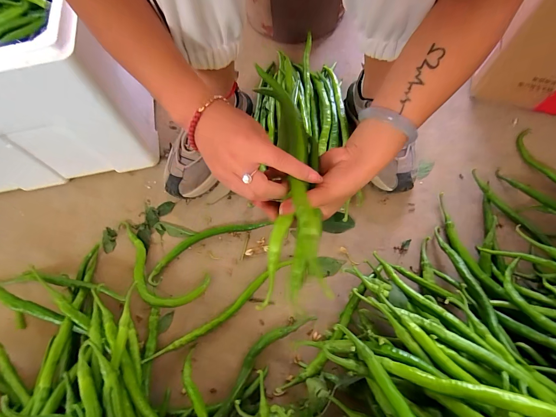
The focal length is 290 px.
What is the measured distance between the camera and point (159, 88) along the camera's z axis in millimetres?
295

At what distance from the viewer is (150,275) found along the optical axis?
464 millimetres

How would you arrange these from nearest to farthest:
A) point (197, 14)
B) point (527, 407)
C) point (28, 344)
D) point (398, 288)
point (527, 407)
point (197, 14)
point (398, 288)
point (28, 344)

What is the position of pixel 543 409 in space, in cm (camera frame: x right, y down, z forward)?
(21.8, 16.6, 23.9)

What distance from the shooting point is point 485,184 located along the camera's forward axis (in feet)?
1.646

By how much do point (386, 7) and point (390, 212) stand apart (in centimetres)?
31.2

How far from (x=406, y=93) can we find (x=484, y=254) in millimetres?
327

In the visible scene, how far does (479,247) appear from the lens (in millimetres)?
471

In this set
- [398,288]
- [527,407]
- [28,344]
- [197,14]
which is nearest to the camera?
[527,407]

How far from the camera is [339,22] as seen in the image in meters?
0.667

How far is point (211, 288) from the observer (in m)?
0.463

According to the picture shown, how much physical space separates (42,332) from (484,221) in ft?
2.426

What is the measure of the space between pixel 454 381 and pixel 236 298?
0.299 meters

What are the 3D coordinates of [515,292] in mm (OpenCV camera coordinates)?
(313, 111, 383)

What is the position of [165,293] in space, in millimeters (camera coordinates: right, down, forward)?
(-176, 134, 455)

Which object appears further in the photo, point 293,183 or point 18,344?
point 18,344

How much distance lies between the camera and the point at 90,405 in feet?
1.075

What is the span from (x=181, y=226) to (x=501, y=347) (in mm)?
471

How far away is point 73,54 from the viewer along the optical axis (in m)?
0.341

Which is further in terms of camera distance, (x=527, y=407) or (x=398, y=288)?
(x=398, y=288)

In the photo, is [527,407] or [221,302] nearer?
[527,407]

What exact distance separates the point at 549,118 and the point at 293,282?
628 mm

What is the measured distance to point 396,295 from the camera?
399mm
